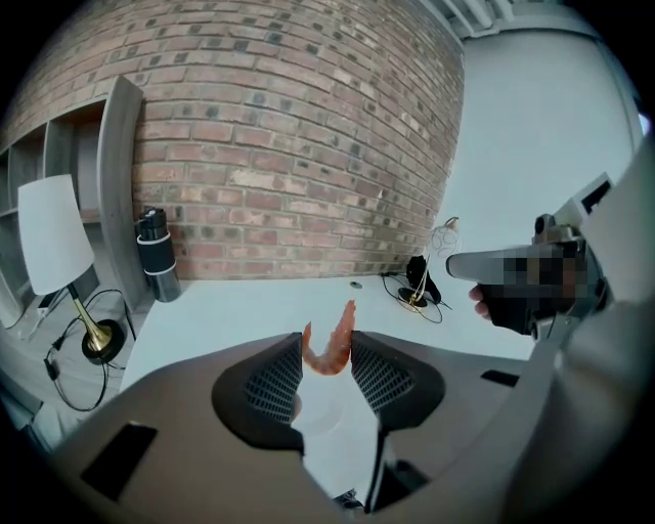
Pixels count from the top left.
If I'm looking through this camera, how far away is the surface at [248, 266] in centimetres? Just the number. 49.8
camera to the surface at [329, 298] distance pls
[centimetres] Just the number. 54.1
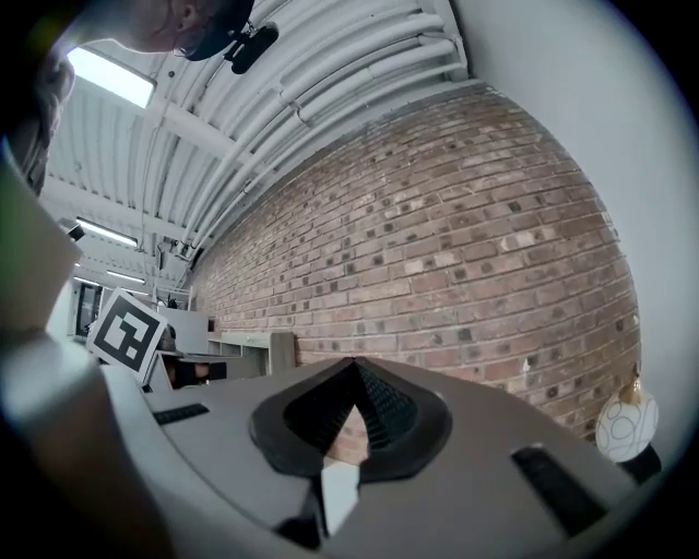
If I'm looking through this camera, how far away is the surface at [298, 297] in centimetres? Just the number. 76.5
camera to the surface at [332, 377] distance pls
[centimetres] Just the number. 8.1
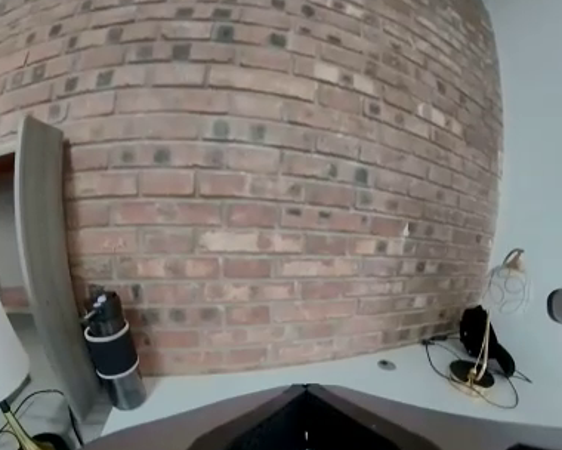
If I'm looking through this camera, how far away is the surface at [160, 295] in centimetres? Just the number. 45.0
camera to the surface at [216, 345] distance pls
[centimetres] Just the number. 48.1
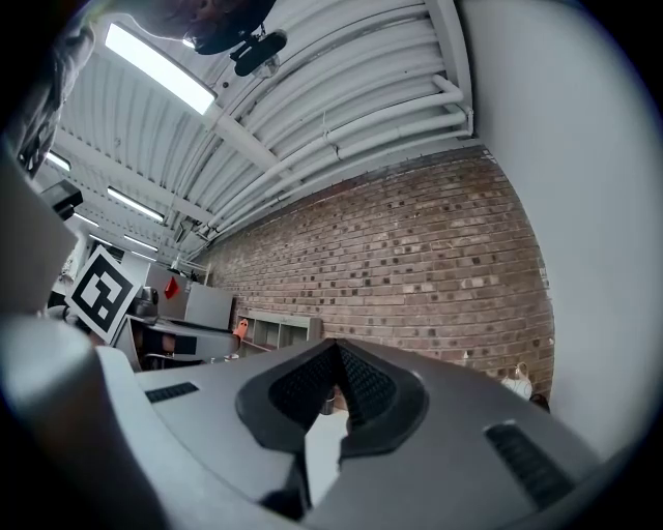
If I'm looking through this camera, how far away is the surface at [284, 157] in centimetres? Just the number. 144.5
camera to the surface at [447, 350] distance pls
[centimetres] Just the number. 61.6
